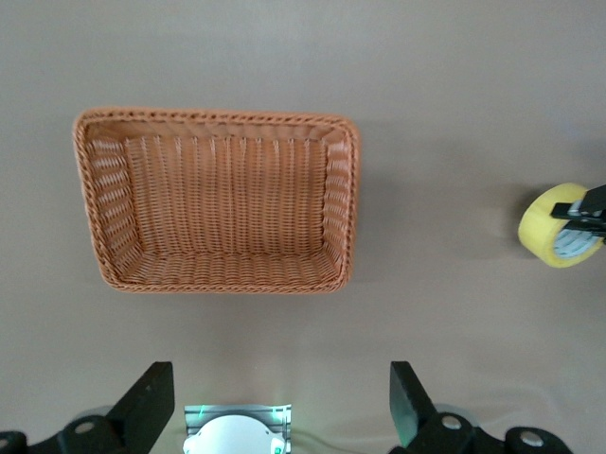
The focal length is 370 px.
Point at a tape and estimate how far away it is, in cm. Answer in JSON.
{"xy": [558, 226], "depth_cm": 48.1}
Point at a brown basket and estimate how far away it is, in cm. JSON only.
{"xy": [218, 118], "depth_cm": 42.4}
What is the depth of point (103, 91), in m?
0.459
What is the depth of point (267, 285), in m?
0.505
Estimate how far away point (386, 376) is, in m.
0.650
